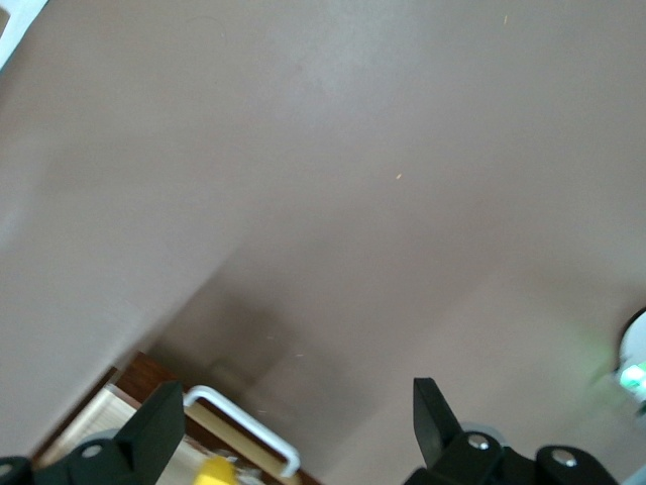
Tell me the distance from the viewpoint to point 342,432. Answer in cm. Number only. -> 66.7
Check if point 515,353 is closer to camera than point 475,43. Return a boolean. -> False
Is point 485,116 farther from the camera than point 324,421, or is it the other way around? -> point 324,421
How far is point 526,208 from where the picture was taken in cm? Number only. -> 57.9
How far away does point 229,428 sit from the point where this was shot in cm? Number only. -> 48.0
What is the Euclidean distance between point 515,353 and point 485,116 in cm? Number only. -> 38.2
